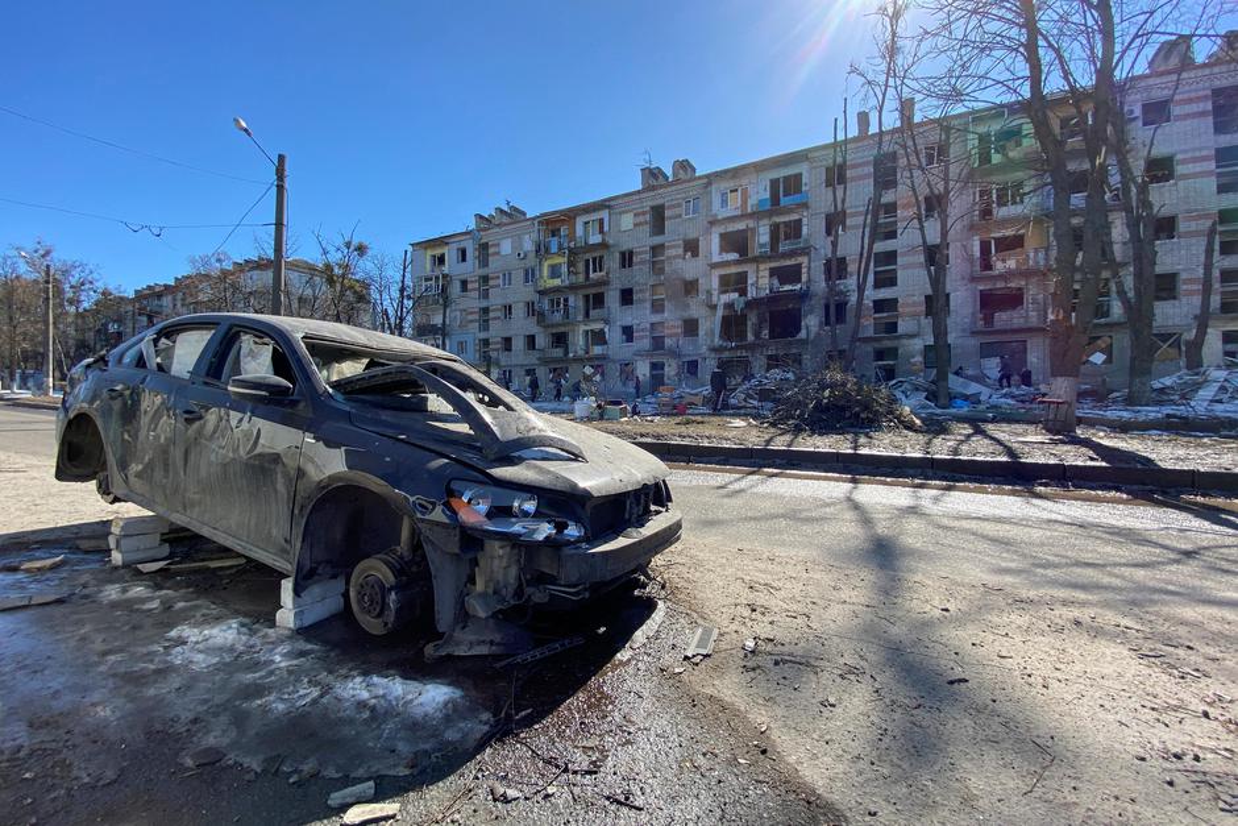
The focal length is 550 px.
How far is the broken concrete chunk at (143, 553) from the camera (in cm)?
367.2
